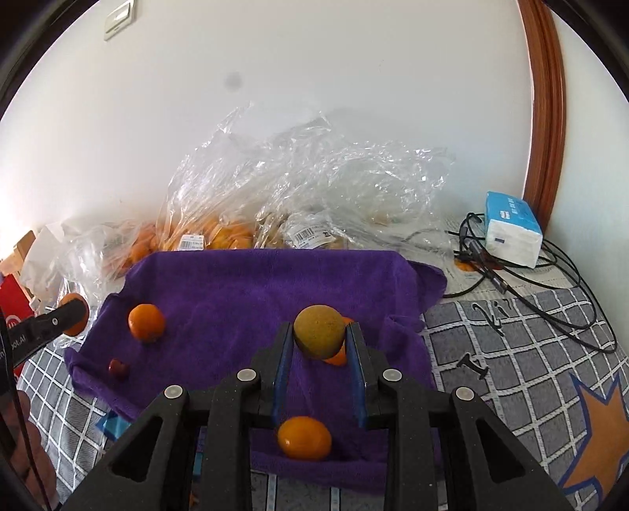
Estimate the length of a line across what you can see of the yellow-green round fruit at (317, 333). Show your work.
True size: about 2.8 cm
Edges: (314, 359), (322, 305)
Apparent size = sqrt((322 - 314)^2 + (359 - 305)^2) = 55 px
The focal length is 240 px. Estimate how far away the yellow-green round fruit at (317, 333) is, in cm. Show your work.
Distance = focal length * true size / apparent size = 240 * 2.8 / 55 = 12.2 cm
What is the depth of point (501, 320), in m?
0.197
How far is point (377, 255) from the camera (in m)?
0.246
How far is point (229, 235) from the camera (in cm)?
32.0
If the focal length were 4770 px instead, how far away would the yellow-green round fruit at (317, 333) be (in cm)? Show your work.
Distance = focal length * true size / apparent size = 4770 * 2.8 / 55 = 242.8 cm
